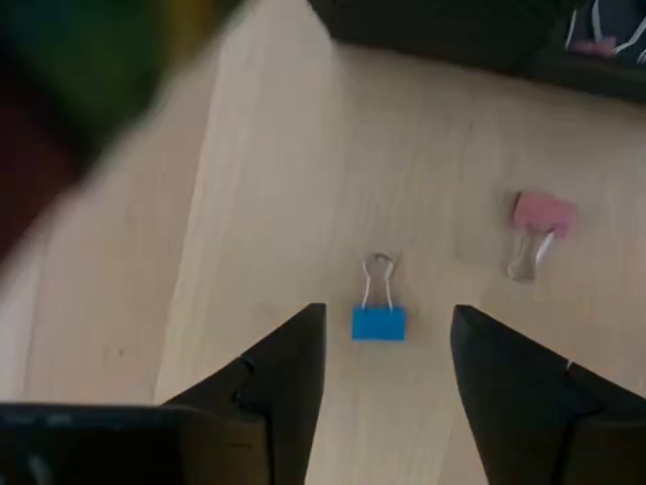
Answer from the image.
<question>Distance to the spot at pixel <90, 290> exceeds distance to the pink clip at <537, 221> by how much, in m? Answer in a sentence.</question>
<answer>Behind the pink clip at <537, 221>, at a greater camera distance, sits the spot at pixel <90, 290>, by 0.024m.</answer>
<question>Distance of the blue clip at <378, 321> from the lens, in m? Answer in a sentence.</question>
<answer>The distance between the lens and the blue clip at <378, 321> is 0.134m.</answer>
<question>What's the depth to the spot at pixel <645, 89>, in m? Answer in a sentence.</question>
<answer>Relative to the camera, the spot at pixel <645, 89> sits at a depth of 0.110m.</answer>
